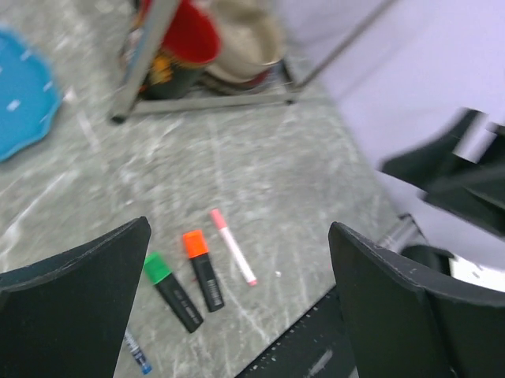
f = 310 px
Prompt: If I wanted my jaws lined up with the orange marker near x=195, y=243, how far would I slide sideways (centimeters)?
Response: 6.9 centimeters left.

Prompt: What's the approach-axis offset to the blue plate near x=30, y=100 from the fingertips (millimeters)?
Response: 227 millimeters.

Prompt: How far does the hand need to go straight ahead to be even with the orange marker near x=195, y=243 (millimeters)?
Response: 121 millimeters.

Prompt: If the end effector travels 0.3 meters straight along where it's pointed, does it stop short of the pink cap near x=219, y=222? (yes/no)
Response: No.

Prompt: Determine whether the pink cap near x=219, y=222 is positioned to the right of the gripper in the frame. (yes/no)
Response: No.

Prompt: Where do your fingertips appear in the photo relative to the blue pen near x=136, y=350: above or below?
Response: Above.

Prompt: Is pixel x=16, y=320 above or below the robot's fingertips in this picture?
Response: Below.

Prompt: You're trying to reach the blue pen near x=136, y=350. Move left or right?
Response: Left.

